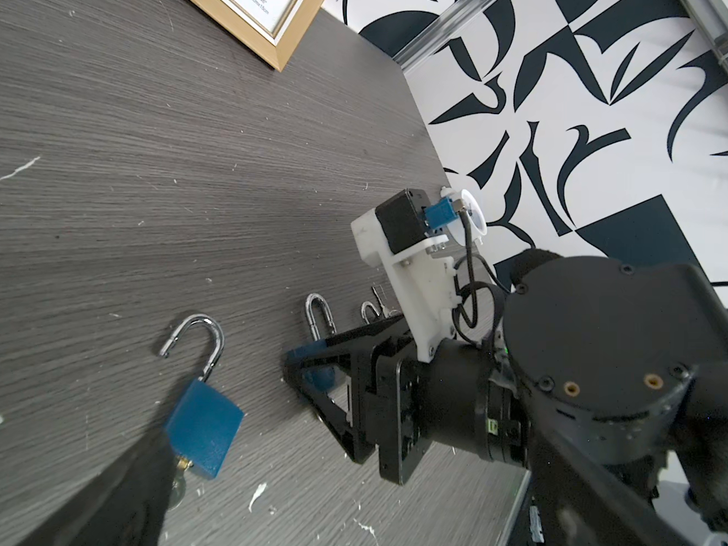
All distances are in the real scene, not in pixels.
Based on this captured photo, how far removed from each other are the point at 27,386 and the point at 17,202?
0.279 ft

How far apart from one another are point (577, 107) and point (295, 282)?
64.1cm

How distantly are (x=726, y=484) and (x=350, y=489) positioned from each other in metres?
0.21

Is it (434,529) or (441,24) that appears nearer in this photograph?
(434,529)

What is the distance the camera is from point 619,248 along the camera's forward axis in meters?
0.66

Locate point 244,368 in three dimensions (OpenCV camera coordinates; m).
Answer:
(-0.080, 0.058, 0.248)

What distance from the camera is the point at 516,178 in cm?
74.1

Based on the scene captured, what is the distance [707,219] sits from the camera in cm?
59.8

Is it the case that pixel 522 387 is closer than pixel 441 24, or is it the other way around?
pixel 522 387

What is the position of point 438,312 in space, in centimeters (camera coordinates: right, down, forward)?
(4.5, 2.1, 22.8)

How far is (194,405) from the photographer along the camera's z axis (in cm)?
20.2

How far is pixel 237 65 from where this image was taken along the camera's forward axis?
34.7 cm

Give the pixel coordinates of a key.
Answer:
[178, 484]

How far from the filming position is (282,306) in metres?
0.29

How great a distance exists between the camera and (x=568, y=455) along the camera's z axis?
0.09 metres

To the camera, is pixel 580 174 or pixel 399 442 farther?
pixel 580 174

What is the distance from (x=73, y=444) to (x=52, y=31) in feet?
0.75

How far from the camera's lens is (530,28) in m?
0.69
